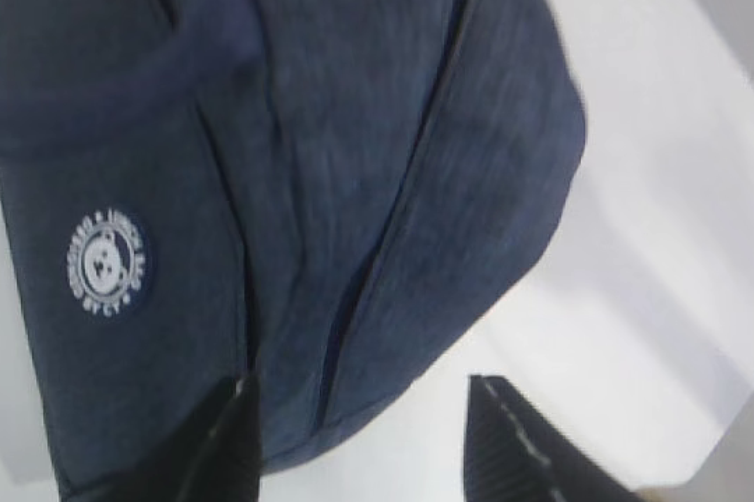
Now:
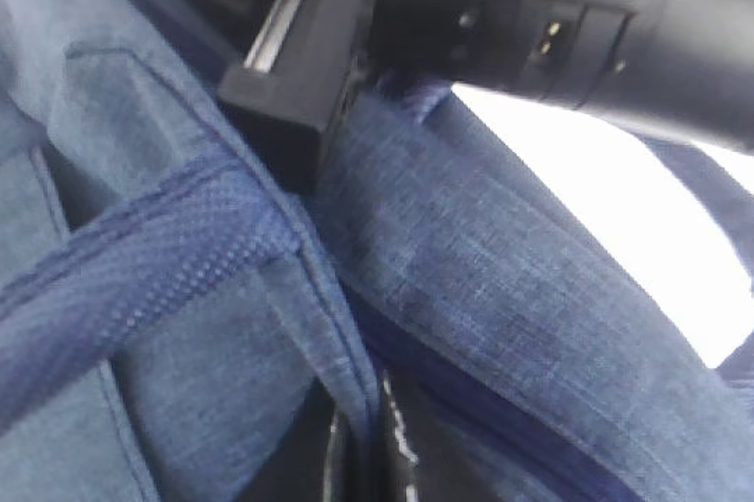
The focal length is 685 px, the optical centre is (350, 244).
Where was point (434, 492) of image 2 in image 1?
on the gripper
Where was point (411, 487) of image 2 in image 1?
on the gripper
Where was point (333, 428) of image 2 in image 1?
on the gripper
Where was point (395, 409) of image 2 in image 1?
on the gripper
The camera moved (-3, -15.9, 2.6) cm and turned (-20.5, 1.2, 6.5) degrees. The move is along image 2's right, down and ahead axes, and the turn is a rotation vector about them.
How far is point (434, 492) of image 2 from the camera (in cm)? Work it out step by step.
In image 1: it moves with the camera, so can't triangulate
Depth by eye ≈ 8.0 cm
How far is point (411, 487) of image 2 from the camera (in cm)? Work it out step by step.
In image 1: it moves with the camera, so can't triangulate
Depth by eye ≈ 8.2 cm
